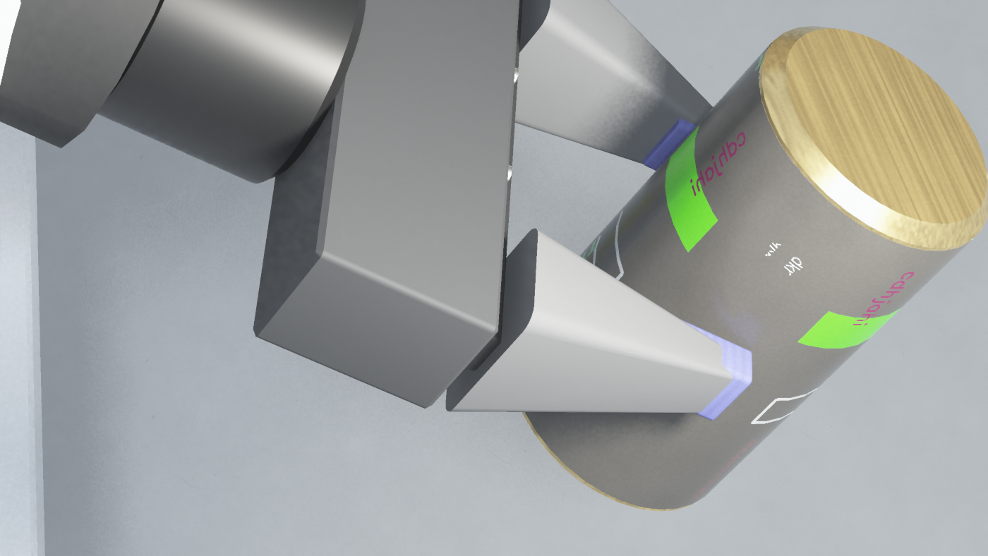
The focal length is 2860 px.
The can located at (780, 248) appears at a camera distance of 0.66 meters.
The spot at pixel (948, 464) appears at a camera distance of 1.77 meters.
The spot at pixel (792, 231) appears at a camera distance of 0.66 meters.
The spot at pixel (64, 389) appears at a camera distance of 1.78 meters.
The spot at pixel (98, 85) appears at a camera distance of 0.62 meters.
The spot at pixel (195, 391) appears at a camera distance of 1.79 meters.
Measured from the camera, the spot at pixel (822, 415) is 1.79 meters away.
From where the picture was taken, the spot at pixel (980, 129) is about 1.90 meters away.
